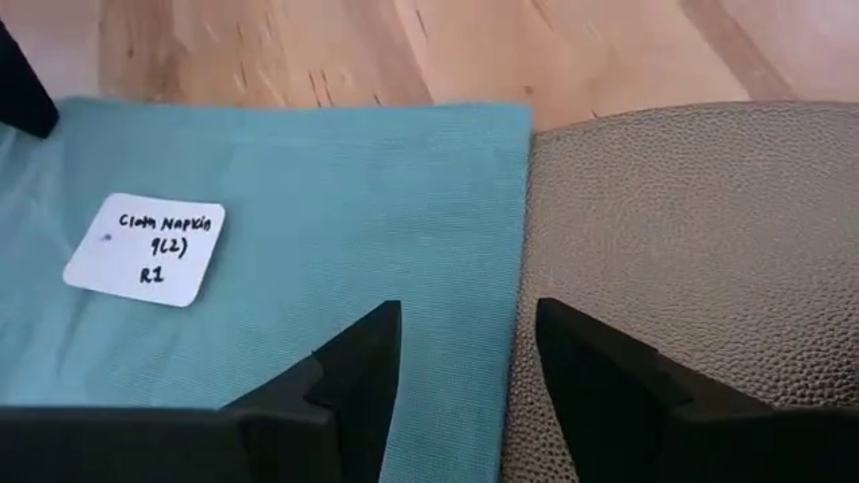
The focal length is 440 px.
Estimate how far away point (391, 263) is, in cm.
13.1
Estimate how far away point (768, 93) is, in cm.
12.7
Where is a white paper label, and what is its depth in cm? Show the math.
Location: (145, 251)
Endpoints: (134, 298), (153, 199)
Span in the image = sqrt((153 - 134)^2 + (298 - 199)^2) = 101 px
Actual span ≈ 3.6 cm
Depth = focal length * actual span / span in the image = 440 * 3.6 / 101 = 15.7 cm
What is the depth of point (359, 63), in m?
0.164
